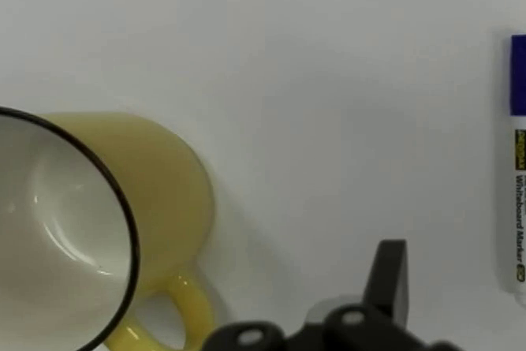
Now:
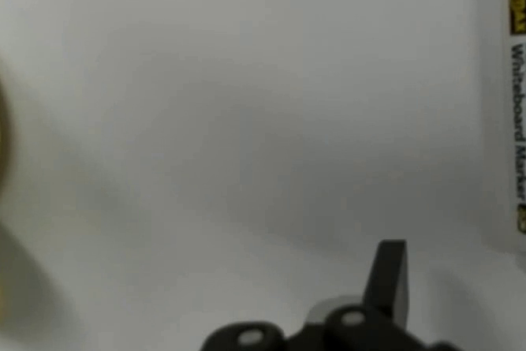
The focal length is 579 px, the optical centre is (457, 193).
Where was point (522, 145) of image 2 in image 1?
[520, 230]
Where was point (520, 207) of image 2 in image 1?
[519, 266]
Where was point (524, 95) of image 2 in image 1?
[522, 203]
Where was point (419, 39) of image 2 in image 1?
[462, 167]
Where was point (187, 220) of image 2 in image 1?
[315, 270]
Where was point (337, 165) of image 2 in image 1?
[409, 238]
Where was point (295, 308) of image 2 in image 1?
hidden
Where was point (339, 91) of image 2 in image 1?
[413, 195]
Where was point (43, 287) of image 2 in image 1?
[220, 310]
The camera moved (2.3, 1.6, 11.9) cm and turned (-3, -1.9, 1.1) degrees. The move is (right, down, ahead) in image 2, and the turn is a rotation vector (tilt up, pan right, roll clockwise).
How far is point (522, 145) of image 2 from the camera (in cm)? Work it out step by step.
Same point in image 1: (520, 230)
Lens distortion: small
Corrected for the turn = (520, 230) rotated by (3, 1.9, -1.1) degrees = (540, 198)
Shift in y = 198 - 145 = 53 px
Pixels from centre = 198 - 193 = 5 px
Depth = (focal length * move down - pixels from centre * move ahead) / shift = (579 * 1.6 - 5 * 11.9) / 53 = (926.4 - 59.5) / 53 = 866.9 / 53 = 16.4 cm
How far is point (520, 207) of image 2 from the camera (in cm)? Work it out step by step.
Same point in image 1: (519, 266)
Lens distortion: small
Corrected for the turn = (519, 266) rotated by (3, 1.9, -1.1) degrees = (539, 234)
Shift in y = 234 - 207 = 27 px
Pixels from centre = 234 - 193 = 41 px
Depth = (focal length * move down - pixels from centre * move ahead) / shift = (579 * 1.6 - 41 * 11.9) / 27 = (926.4 - 487.9) / 27 = 438.5 / 27 = 16.2 cm
